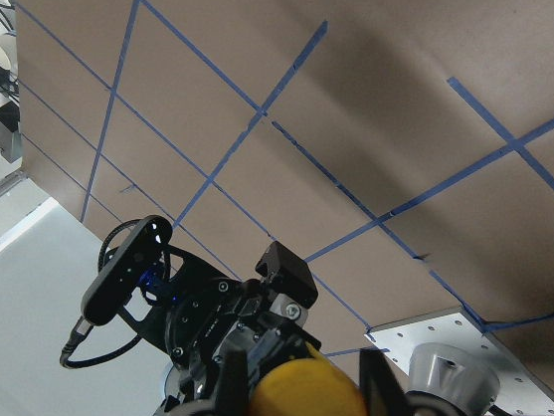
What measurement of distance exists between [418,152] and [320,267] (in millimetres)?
352

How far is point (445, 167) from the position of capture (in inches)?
22.27

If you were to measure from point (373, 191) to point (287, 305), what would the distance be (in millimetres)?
417

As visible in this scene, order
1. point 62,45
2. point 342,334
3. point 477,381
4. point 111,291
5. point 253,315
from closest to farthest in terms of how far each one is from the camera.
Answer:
point 253,315, point 111,291, point 477,381, point 62,45, point 342,334

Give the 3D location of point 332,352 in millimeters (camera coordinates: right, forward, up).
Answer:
(130, 1081, -339)

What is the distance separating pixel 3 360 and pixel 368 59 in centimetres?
203.9

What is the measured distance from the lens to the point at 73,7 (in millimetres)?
726

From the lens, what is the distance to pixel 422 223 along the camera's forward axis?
2.124 feet

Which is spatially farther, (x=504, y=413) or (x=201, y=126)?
(x=504, y=413)

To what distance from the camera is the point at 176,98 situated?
750 mm

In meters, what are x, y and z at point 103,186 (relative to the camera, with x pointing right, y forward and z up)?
(-0.425, 1.127, 0.052)

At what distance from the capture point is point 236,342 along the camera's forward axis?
0.274 meters

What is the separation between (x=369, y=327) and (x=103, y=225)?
80.1cm

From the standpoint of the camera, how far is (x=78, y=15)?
73.2 centimetres

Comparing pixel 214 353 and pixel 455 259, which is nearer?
pixel 214 353

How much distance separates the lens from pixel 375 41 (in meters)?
0.503

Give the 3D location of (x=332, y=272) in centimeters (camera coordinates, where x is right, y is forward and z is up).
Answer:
(10.2, 85.2, -11.8)

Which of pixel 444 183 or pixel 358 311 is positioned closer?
pixel 444 183

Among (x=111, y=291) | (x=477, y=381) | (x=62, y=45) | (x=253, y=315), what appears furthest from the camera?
(x=62, y=45)

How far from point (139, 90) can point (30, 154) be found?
0.618 m

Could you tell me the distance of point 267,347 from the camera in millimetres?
218

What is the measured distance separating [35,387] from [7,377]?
0.126 m

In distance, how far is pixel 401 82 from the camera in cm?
52.0
